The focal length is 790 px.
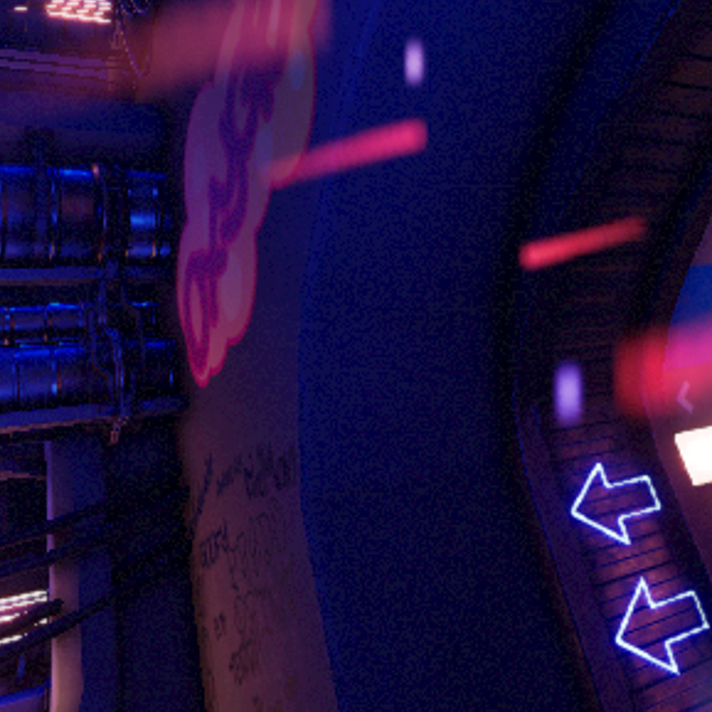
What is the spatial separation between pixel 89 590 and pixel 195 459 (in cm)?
198

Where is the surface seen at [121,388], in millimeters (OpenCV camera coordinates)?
(-3223, 321, 12229)

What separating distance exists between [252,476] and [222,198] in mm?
3558

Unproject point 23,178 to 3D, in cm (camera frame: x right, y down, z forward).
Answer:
(-483, -273, 1230)

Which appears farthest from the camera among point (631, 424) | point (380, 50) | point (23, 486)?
point (23, 486)

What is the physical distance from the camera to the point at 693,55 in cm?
753

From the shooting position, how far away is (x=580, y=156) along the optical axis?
26.0 feet

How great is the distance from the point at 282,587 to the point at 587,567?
11.1ft

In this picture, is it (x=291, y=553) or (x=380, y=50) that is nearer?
(x=380, y=50)

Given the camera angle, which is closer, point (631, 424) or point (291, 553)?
point (291, 553)

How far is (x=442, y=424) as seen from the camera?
9213mm

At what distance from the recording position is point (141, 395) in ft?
41.0

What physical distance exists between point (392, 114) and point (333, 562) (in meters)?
4.44

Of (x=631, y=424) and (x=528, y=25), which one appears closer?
(x=528, y=25)

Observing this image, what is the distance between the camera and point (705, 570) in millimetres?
9664

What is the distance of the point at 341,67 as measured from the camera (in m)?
7.15

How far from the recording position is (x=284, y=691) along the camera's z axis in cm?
916

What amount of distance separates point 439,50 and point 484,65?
1.85ft

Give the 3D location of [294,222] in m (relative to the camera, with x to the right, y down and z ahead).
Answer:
(-0.61, -1.44, 8.37)

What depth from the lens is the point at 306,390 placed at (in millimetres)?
8513

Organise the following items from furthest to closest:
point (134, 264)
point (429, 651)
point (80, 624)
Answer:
point (134, 264), point (80, 624), point (429, 651)

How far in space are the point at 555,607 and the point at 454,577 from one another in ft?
4.04

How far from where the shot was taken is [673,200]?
9.30m
